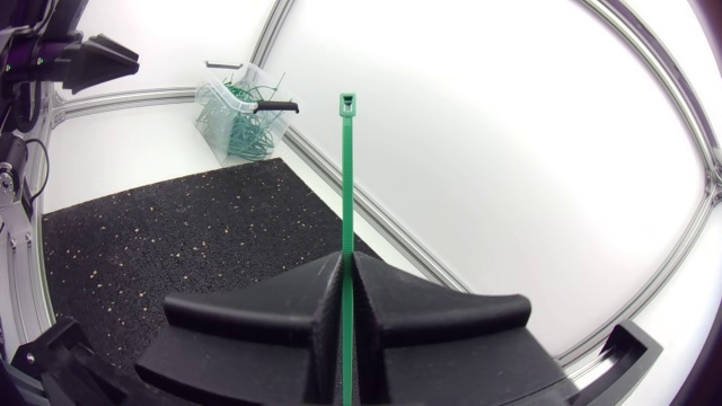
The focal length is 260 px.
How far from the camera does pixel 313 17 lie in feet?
2.119

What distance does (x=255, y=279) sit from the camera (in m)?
0.360

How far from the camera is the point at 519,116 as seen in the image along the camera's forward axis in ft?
1.412

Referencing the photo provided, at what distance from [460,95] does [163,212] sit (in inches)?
24.51

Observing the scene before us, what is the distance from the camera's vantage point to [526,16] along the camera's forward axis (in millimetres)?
352

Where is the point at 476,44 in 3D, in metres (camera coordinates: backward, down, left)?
(-0.438, -0.314, -0.271)

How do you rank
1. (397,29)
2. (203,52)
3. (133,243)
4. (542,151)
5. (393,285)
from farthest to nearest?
(203,52) → (397,29) → (542,151) → (133,243) → (393,285)

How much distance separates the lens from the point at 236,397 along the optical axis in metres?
0.026

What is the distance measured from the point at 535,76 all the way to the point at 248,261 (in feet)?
2.115

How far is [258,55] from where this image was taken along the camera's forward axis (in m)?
0.743

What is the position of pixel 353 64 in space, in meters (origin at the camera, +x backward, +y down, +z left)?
(-0.615, -0.329, -0.008)

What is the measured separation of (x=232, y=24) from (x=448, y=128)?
693 mm

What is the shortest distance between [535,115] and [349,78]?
465 mm

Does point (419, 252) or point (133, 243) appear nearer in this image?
point (133, 243)

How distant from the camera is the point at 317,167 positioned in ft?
2.288

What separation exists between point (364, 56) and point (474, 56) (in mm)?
275

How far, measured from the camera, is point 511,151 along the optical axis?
1.502ft

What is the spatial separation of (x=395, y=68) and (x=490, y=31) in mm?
246

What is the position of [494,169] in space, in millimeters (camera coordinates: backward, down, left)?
(-488, -45, -309)

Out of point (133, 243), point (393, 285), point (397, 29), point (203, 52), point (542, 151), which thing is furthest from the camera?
point (203, 52)

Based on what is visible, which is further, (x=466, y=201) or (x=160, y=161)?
(x=466, y=201)

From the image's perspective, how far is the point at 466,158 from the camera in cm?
51.9

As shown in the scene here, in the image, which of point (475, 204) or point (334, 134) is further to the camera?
point (334, 134)
